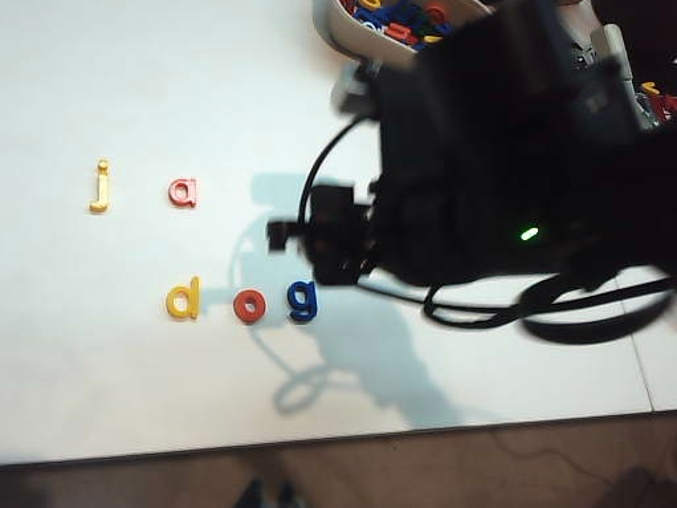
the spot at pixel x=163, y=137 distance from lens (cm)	48.9
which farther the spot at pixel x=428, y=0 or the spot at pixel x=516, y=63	spot at pixel x=428, y=0
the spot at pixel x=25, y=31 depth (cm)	47.6
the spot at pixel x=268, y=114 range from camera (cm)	53.8
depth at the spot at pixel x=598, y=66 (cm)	22.4
